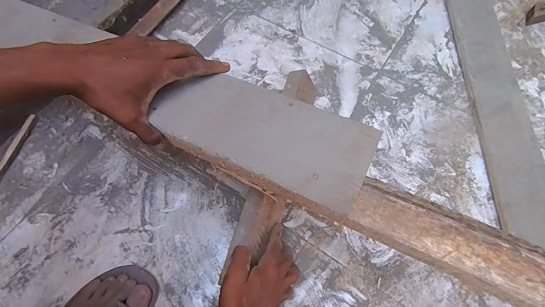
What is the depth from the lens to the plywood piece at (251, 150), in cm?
32.2
